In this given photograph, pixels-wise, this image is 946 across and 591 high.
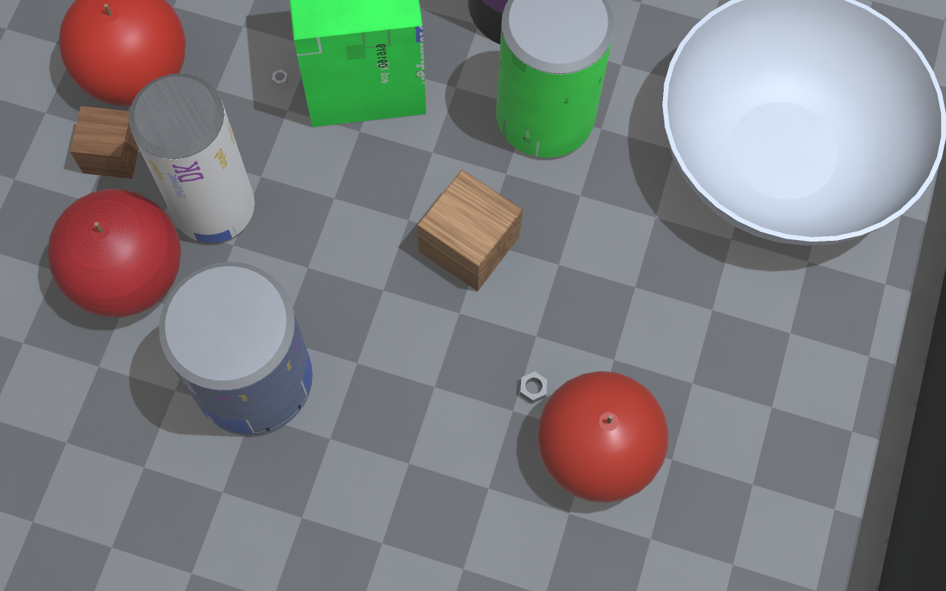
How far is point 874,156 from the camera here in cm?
89.5

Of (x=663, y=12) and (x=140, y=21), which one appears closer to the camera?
(x=140, y=21)

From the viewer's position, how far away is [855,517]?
828 millimetres

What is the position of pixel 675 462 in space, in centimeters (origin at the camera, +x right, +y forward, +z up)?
(12.4, 83.8, -10.2)

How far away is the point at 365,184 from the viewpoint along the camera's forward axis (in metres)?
0.898

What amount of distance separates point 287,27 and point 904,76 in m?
0.410

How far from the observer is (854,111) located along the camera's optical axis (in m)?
0.909

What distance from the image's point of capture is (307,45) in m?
0.812

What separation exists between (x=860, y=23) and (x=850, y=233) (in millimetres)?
154

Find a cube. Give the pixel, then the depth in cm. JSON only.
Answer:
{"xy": [104, 142], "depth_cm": 87.0}

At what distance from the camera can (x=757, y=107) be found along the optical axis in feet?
3.006

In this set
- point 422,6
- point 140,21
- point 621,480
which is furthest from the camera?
point 422,6

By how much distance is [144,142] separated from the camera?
760 mm

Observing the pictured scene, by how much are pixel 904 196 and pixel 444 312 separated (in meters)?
0.295

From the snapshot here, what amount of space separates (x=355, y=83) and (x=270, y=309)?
184 millimetres

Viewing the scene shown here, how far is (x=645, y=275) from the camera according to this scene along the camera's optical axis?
87.9 centimetres

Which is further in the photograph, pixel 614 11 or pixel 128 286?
pixel 614 11

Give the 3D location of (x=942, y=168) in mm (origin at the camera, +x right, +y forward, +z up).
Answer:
(571, 1670, 155)
